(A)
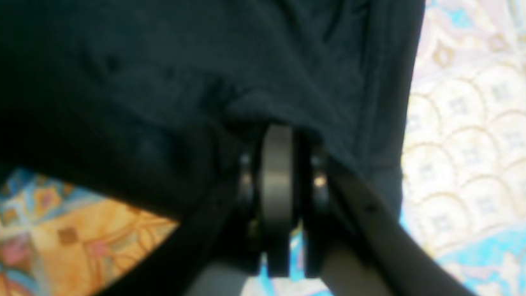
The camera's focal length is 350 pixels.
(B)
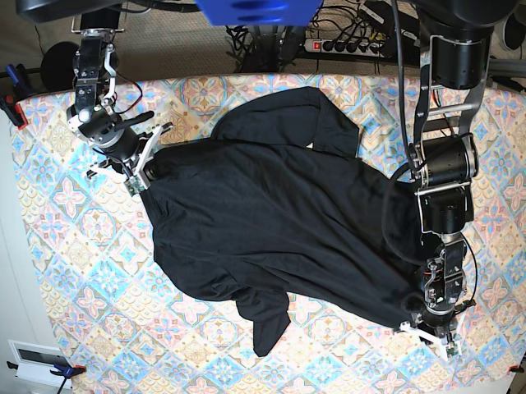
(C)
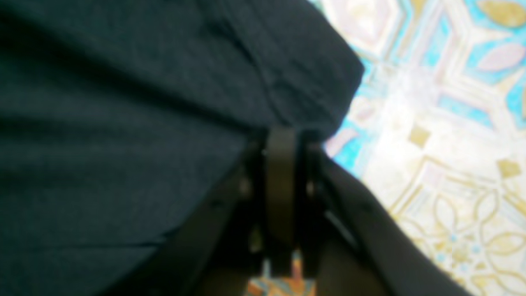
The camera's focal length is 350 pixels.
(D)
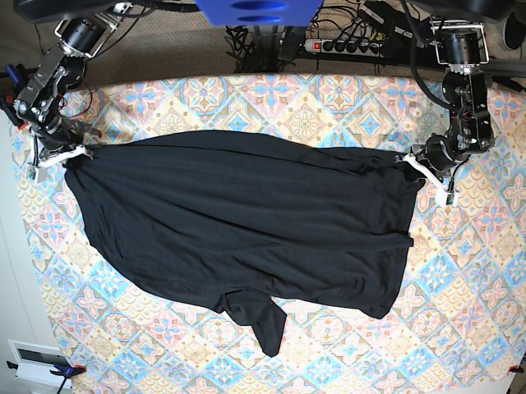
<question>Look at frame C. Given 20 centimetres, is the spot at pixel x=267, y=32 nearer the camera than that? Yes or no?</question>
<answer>Yes</answer>
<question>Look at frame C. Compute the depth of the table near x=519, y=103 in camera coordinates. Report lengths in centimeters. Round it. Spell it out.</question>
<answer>Twelve centimetres</answer>
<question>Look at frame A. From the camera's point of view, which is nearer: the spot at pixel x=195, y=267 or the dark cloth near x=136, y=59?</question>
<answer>The spot at pixel x=195, y=267</answer>
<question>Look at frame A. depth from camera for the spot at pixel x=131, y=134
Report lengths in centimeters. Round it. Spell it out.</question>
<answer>Fifteen centimetres</answer>
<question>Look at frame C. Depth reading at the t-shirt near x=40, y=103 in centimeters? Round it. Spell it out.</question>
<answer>Sixteen centimetres</answer>
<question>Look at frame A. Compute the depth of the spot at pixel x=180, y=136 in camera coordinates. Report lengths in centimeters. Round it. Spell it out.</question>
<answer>Fifteen centimetres</answer>
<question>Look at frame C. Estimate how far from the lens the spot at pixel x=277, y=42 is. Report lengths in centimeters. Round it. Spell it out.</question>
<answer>Fourteen centimetres</answer>
